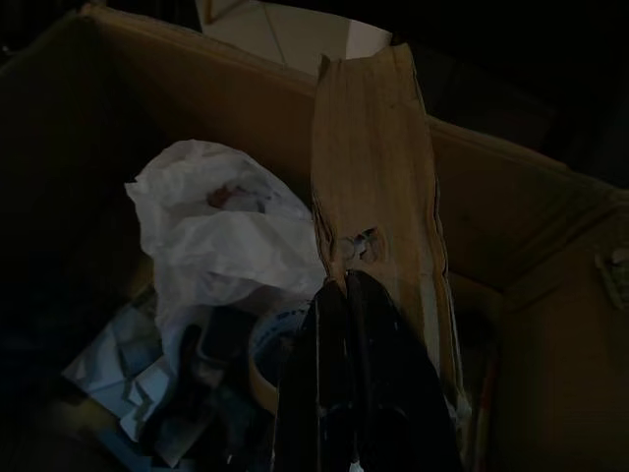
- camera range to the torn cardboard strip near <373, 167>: 127 millimetres
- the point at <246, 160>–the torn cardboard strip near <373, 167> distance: 201 millimetres
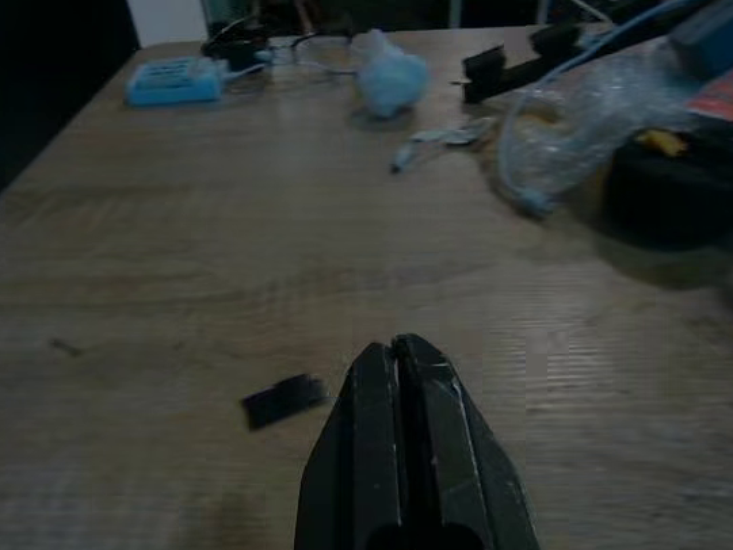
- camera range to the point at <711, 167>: 294 millimetres
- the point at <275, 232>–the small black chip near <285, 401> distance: 130 millimetres
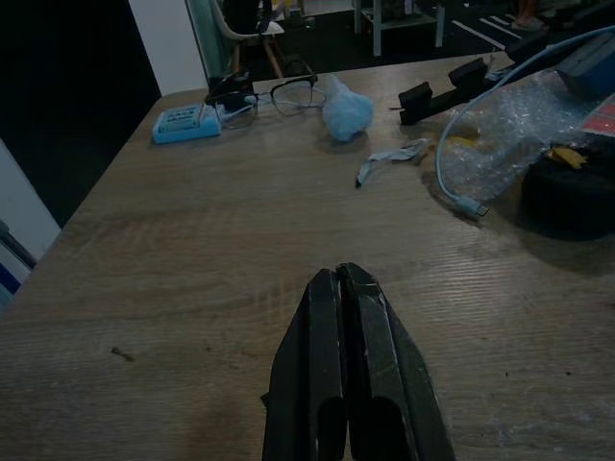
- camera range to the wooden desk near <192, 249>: 324 millimetres
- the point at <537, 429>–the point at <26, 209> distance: 879 millimetres
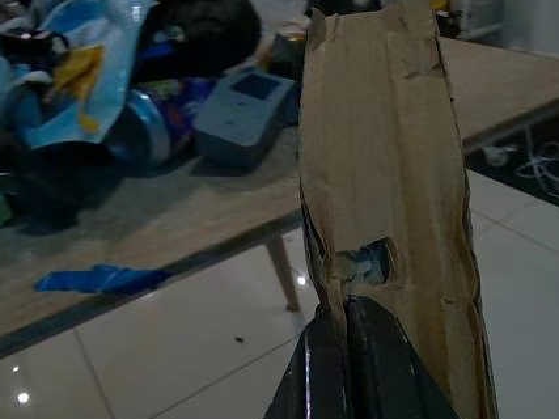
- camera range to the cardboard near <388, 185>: 135 millimetres
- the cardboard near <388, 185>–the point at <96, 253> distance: 223 millimetres
